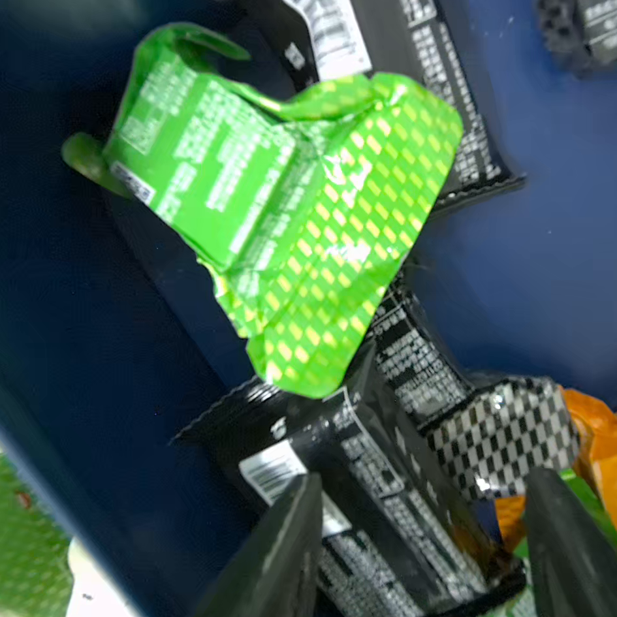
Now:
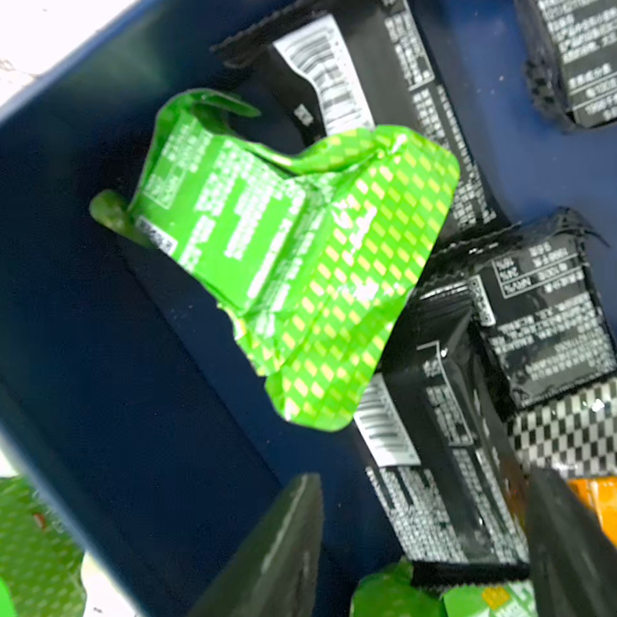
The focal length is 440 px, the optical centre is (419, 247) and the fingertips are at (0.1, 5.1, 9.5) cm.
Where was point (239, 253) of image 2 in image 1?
[222, 204]
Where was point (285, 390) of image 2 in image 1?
[267, 353]
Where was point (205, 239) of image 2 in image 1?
[185, 189]
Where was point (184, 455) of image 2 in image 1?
[171, 425]
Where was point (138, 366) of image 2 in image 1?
[120, 328]
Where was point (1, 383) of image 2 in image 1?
out of view
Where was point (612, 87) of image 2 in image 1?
out of view
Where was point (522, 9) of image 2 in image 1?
out of view
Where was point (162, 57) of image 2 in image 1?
out of view
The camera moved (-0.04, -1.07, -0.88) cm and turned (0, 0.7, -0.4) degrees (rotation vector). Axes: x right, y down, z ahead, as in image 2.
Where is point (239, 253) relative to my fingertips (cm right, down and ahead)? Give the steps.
In image 1: (222, 204)
Lens distortion: small
With the camera's turn undone = (222, 204) rotated by (0, -0.7, 0.4) degrees = (216, 202)
Parallax in y = 202 - 253 = -51 px
Pixels from centre = 202 - 247 = -45 px
Depth = (focal length * move down - pixels from centre * move ahead) / parallax = (440 * (-1.07) - (-45) * (-0.88)) / (-51) = (-470.8 - 39.6) / (-51) = -510.4 / (-51) = 10.0 cm
Right of the camera = (x - centre x) * depth / focal length = (239 - 419) * 10.0 / 440 = -4.1 cm
Down from the camera = (y - centre y) * depth / focal length = (253 - 247) * 10.0 / 440 = 0.1 cm
Offset = (right, down, depth) - fingertips = (-4.1, 0.1, 10.0) - (0.1, 5.1, 9.5) = (-4.2, -5.0, 0.5) cm
Between the fingers? no
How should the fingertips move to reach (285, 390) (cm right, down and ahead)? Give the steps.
In image 1: (267, 353)
Lens distortion: small, but non-square pixels can throw off triangulation
Estimated depth: about 10.0 cm
Right of the camera: about -3.0 cm
Down from the camera: about 3.0 cm
Offset = (right, down, depth) - fingertips = (-3.0, 3.0, 10.0) - (0.1, 5.1, 9.5) = (-3.1, -2.1, 0.5) cm
Between the fingers? maybe
